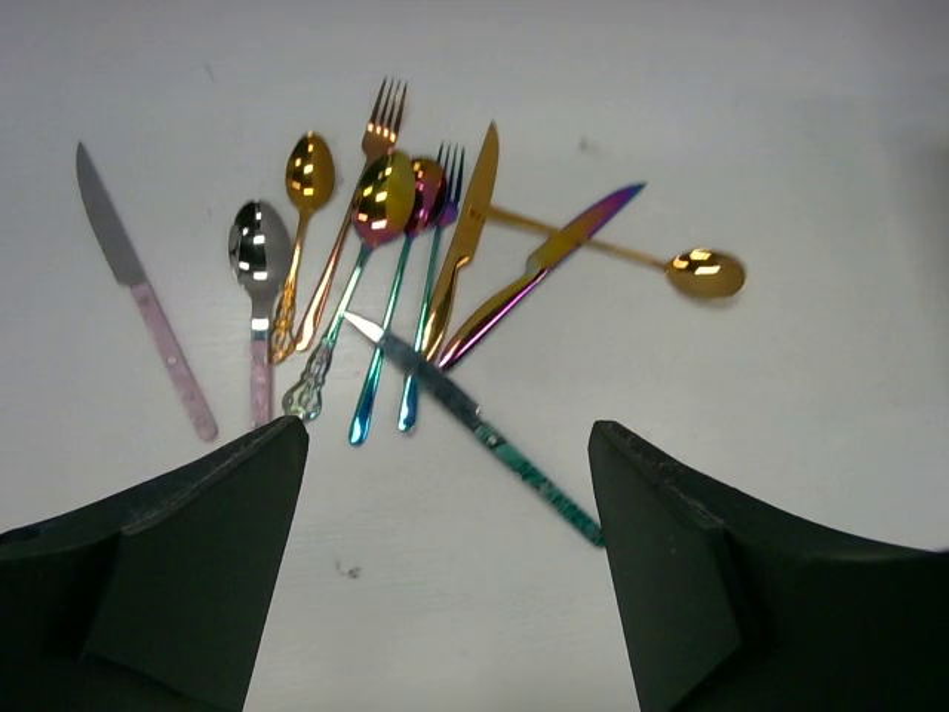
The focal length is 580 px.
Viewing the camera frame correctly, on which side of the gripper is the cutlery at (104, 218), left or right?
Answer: left
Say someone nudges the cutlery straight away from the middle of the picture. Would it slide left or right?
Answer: left
